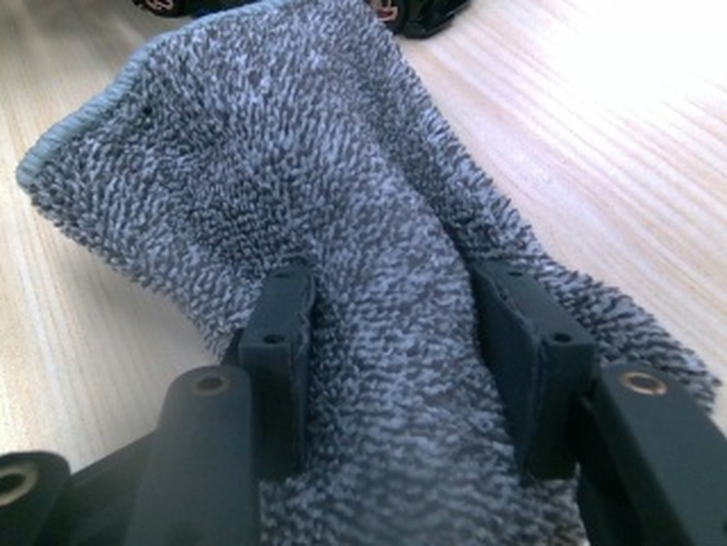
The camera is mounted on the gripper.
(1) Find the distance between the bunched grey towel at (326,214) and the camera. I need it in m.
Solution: 0.104 meters.
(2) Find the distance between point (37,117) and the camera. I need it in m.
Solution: 0.170 meters.
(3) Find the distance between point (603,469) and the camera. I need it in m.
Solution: 0.065 meters.
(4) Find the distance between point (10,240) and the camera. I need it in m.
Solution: 0.140 meters.
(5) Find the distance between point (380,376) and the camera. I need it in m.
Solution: 0.085 meters.
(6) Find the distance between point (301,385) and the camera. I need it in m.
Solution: 0.075 meters.
